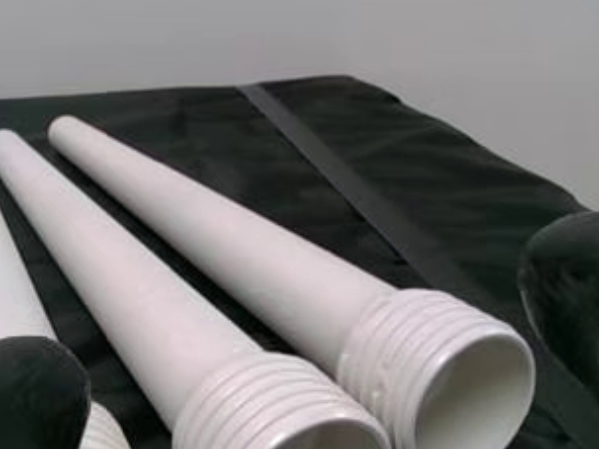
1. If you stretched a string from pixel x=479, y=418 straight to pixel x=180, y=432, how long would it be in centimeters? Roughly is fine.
Approx. 9 centimeters
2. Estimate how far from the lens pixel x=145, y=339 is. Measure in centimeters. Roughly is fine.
Approx. 23 centimeters
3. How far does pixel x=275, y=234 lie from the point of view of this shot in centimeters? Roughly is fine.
Approx. 29 centimeters
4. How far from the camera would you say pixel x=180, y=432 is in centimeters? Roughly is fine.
Approx. 20 centimeters
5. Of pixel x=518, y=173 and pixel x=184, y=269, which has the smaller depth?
Pixel x=184, y=269
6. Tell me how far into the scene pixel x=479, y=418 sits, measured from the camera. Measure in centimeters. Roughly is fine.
Approx. 23 centimeters
